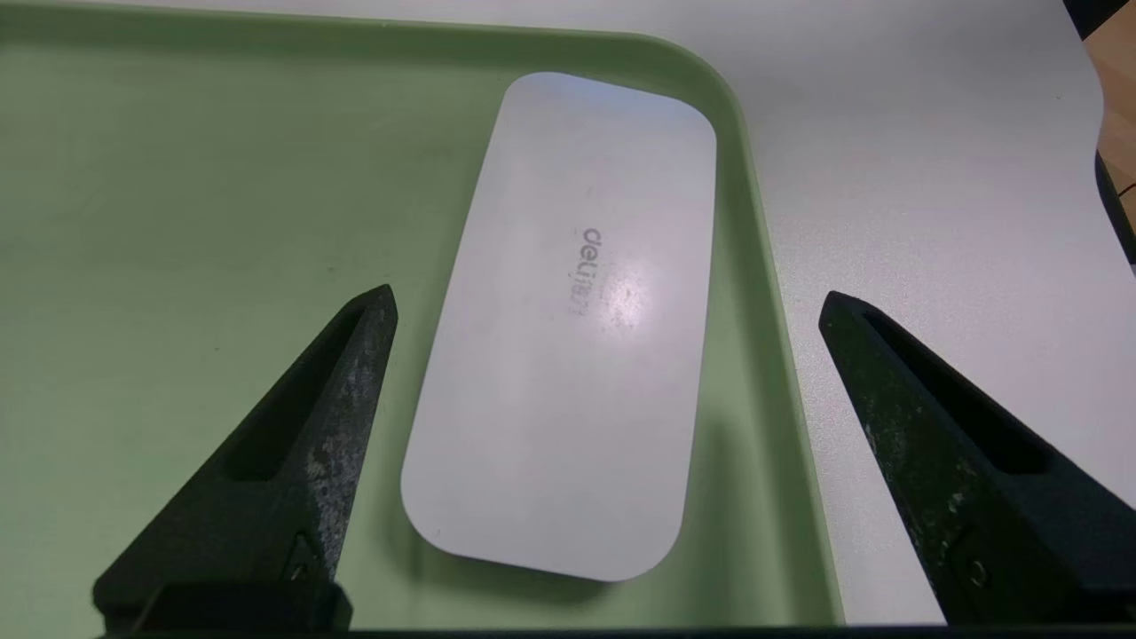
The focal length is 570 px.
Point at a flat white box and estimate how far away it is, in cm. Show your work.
Pixel: (568, 328)
Edges: (445, 299), (702, 357)
Apparent size = √((702 − 445)² + (357 − 299)²) = 263 px
True size ≈ 6.0 cm
Depth = focal length × true size / apparent size = 570 × 6.0 / 263 = 13.0 cm
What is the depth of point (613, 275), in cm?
13.5
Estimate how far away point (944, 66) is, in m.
0.22
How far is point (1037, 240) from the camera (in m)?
0.20
